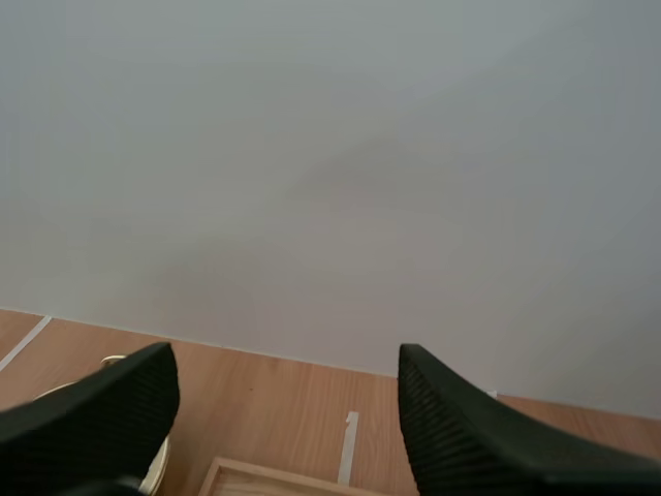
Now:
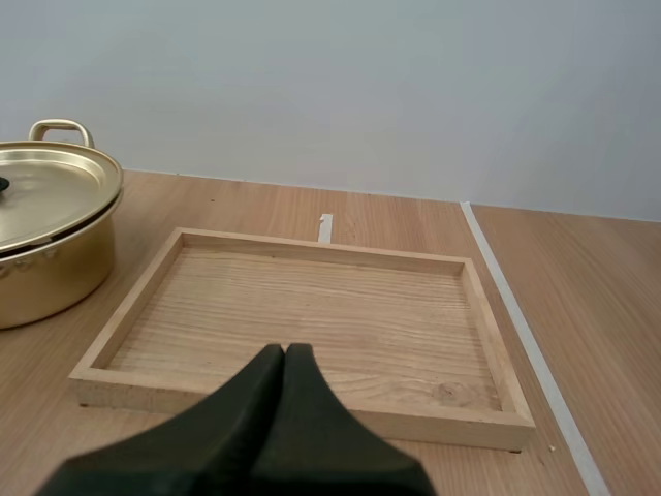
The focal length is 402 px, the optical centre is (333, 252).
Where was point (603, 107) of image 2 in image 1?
[639, 338]
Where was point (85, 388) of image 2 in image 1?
out of view
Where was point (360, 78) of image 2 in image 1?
[388, 300]
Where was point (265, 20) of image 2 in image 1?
[298, 256]
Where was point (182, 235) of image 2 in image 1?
[219, 468]
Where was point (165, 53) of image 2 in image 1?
[210, 270]
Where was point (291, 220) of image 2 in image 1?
[320, 422]
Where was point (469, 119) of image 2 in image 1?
[496, 335]
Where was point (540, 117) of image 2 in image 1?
[570, 339]
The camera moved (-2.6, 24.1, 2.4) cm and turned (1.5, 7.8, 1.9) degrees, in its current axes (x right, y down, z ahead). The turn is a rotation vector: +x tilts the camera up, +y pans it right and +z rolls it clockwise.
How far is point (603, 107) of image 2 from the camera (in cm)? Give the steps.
Same point in image 1: (639, 338)
Lens distortion: small
With the camera's turn undone = (639, 338) rotated by (-1.5, -7.8, -1.9) degrees = (564, 333)
Parallax in y = 333 − 107 = 226 px
Pixels from centre = 333 − 252 = 81 px
Depth = (focal length × move down − pixels from centre × move ahead) ÷ parallax = (402 × 24.1 − 81 × 2.4) ÷ 226 = (9688.2 − 194.4) ÷ 226 = 9493.8 ÷ 226 = 42.0 cm
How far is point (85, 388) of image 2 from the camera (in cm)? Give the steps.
Same point in image 1: out of view, so can't triangulate
Depth by eye ≈ 22.4 cm
